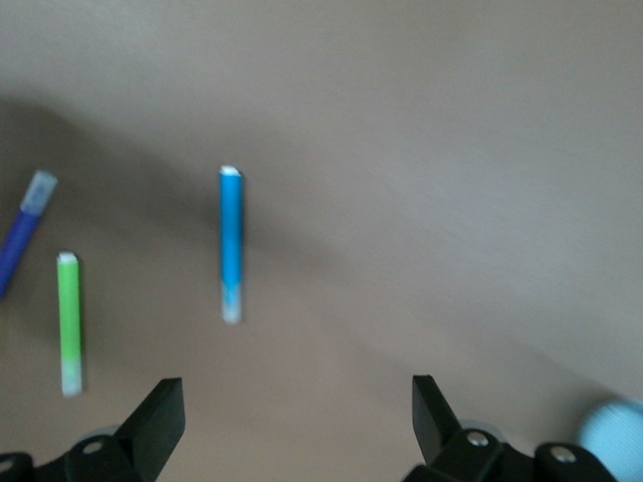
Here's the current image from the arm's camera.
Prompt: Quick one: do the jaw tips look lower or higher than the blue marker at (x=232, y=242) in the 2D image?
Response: Lower.

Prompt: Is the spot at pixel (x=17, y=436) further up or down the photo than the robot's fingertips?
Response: Down.

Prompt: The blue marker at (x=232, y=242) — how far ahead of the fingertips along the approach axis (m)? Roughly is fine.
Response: 0.16m.

